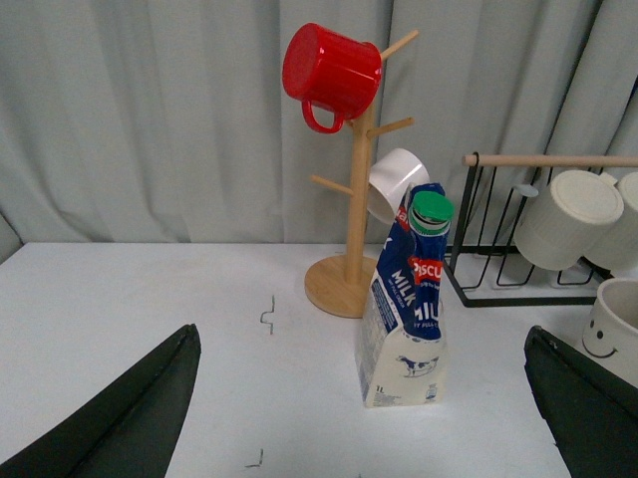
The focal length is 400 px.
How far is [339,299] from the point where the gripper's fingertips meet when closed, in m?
0.40

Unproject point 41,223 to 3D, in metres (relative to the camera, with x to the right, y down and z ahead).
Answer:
(-0.419, -0.033, 0.596)

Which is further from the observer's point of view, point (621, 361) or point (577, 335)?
point (577, 335)

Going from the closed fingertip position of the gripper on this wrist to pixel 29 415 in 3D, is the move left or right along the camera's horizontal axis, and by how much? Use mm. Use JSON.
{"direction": "left", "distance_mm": 277}

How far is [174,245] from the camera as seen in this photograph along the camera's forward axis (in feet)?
2.06

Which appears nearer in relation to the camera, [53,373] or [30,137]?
[53,373]

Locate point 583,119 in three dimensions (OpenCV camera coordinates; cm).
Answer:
(33.6, -15.9, 50.1)

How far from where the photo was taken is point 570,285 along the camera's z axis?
0.54m

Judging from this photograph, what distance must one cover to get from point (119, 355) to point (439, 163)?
1.498ft

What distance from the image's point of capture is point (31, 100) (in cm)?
47.8

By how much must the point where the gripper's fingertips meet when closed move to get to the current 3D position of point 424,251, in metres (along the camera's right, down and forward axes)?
(0.068, -0.017, 0.188)

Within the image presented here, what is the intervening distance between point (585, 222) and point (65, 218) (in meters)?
0.68

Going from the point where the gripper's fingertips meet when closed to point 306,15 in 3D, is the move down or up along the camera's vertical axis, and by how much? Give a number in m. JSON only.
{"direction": "up", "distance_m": 0.269}

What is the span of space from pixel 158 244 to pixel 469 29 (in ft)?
1.71

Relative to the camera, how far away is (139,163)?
52.9 centimetres

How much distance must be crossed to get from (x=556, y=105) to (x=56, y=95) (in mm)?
619

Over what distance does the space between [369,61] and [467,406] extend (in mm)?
338

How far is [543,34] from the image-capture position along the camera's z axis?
0.44 m

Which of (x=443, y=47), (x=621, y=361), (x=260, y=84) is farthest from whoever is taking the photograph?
(x=260, y=84)

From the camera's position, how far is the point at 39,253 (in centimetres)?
60.2

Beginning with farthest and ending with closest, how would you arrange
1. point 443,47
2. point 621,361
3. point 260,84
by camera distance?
point 260,84, point 443,47, point 621,361

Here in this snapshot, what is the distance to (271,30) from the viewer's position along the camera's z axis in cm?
44.6

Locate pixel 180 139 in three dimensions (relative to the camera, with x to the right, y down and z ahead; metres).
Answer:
(-0.176, -0.134, 0.505)

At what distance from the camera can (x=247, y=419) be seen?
365mm

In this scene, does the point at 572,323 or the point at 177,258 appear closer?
the point at 572,323

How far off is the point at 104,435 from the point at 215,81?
18.50 inches

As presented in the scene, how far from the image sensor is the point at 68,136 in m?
0.51
